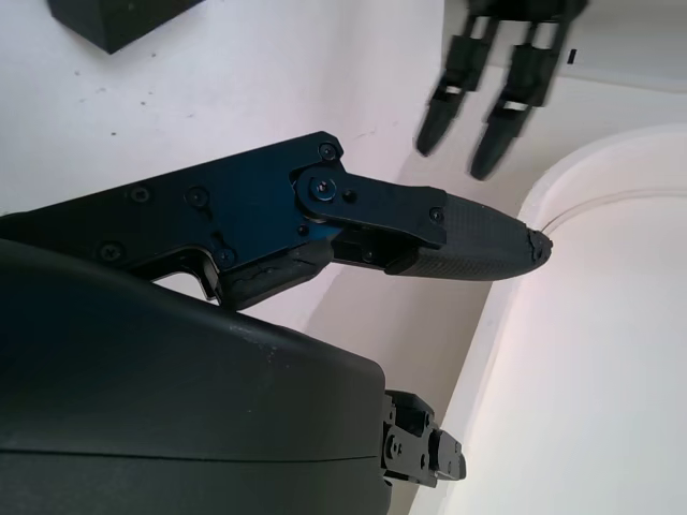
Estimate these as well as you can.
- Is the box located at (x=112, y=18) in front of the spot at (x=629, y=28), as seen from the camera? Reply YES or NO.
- YES
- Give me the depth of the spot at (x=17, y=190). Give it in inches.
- 10.2 in
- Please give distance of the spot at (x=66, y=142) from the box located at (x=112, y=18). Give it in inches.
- 3.3 in
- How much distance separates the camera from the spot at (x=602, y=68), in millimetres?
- 1069 mm
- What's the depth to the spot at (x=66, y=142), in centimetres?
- 27.5 cm
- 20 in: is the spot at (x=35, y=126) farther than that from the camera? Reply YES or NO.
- NO
